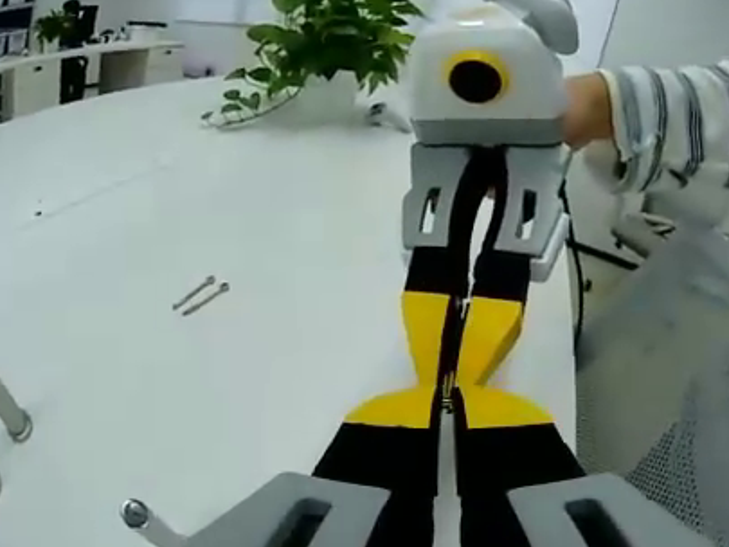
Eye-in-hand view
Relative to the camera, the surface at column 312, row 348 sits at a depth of 285 mm.
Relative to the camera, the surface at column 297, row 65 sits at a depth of 713 mm.
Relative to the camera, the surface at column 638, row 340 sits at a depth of 262 mm.
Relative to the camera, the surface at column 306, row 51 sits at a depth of 700 mm.
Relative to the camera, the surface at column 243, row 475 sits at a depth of 191 mm.
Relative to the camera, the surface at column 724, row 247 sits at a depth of 208 mm.
